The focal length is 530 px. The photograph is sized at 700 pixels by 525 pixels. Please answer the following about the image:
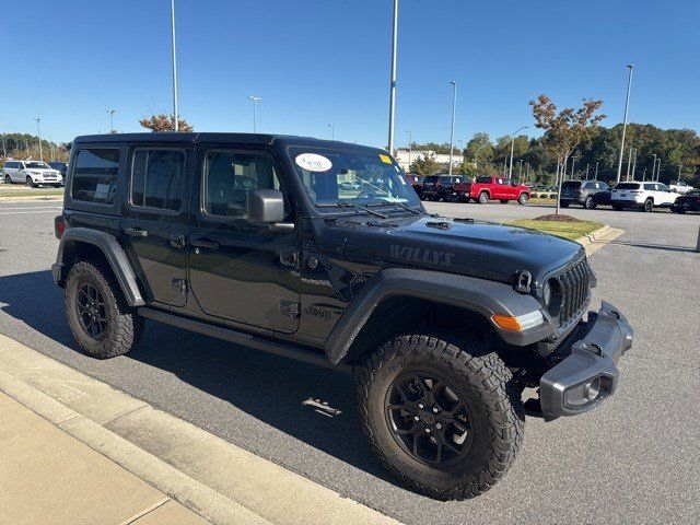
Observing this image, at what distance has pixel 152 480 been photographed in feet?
9.29

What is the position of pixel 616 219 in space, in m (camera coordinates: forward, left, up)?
(21.66, -10.82, 1.76)

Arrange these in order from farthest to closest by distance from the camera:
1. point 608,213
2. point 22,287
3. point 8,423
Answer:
point 608,213 > point 22,287 > point 8,423

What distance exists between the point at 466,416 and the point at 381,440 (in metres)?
0.50

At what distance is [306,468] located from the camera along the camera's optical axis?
3047 mm

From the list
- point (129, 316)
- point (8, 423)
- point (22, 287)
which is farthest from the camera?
point (22, 287)

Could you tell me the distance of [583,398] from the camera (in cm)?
266

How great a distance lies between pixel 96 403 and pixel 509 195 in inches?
1209

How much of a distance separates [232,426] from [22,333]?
3.06 m

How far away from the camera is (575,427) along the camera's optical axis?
11.7 feet

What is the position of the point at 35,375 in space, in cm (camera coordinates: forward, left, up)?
(418, 247, -89)

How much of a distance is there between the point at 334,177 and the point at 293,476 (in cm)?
189

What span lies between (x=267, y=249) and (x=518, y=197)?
31.0m

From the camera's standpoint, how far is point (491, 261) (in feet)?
8.89

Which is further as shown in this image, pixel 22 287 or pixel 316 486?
pixel 22 287

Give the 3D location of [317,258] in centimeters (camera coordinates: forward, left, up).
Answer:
(318, 19, 2)

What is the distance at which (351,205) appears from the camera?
11.7 feet

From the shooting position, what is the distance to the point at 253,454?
10.4 ft

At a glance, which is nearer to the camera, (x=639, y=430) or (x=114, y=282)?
(x=639, y=430)

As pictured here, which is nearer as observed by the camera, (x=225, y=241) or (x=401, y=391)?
(x=401, y=391)

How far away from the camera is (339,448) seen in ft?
10.7

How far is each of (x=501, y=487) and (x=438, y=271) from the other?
1.23 meters

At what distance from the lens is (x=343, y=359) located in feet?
10.3
